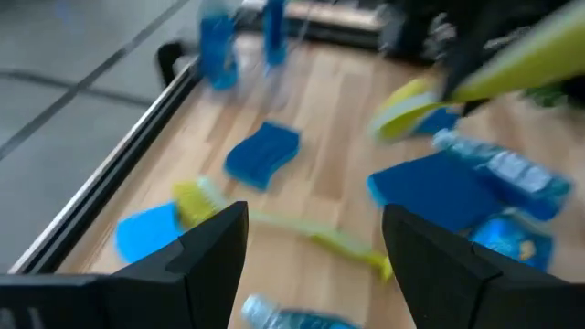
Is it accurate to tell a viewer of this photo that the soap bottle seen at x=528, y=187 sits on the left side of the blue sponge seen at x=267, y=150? no
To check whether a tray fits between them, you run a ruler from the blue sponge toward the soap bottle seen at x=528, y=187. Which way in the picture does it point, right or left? right
